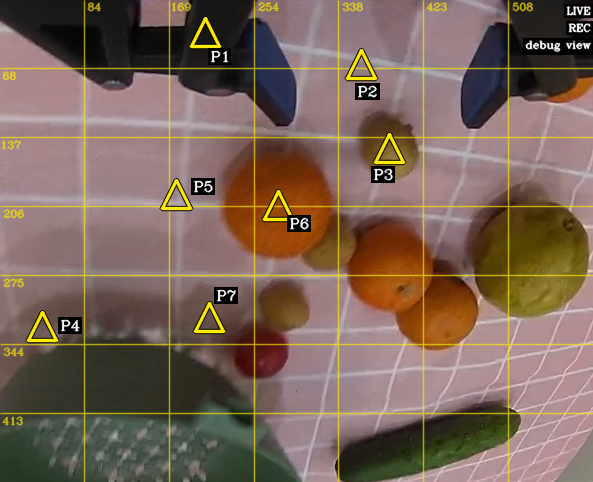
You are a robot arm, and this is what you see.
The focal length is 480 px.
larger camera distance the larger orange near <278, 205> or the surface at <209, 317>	the surface at <209, 317>
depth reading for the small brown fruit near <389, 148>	8.2 inches
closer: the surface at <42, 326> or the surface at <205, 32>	the surface at <205, 32>
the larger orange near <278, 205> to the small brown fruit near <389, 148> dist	2.2 inches
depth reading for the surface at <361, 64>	8.1 inches
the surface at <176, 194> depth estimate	8.6 inches
